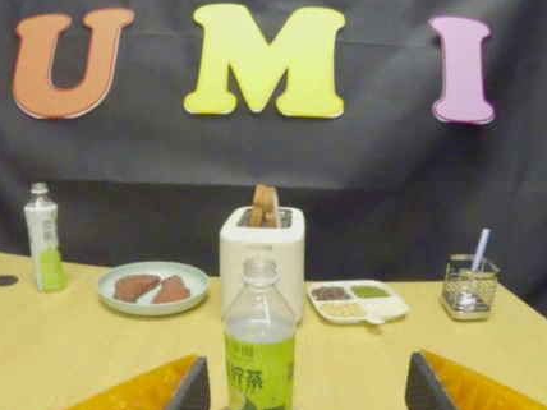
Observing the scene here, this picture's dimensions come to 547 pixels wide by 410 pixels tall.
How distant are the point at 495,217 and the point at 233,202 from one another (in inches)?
24.29

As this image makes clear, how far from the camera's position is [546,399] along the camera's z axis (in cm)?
35.1

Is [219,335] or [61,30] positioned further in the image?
[61,30]

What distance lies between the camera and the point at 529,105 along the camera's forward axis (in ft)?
2.815

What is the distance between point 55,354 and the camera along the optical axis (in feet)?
1.503

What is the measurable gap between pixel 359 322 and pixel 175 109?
61.7 centimetres

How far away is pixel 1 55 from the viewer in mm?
792

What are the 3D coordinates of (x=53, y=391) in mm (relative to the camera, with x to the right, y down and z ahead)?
(-259, 242, 373)

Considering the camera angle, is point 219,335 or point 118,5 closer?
point 219,335

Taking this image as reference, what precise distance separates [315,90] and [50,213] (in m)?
0.607

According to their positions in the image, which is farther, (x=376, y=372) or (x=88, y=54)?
(x=88, y=54)

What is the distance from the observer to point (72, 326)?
550 millimetres

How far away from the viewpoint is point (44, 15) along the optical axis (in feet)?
2.621

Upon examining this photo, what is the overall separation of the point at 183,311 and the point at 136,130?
18.26 inches

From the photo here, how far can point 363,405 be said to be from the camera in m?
0.398

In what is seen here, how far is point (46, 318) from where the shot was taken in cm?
56.1

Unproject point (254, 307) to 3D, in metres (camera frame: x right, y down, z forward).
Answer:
(-0.016, 0.093, 0.319)
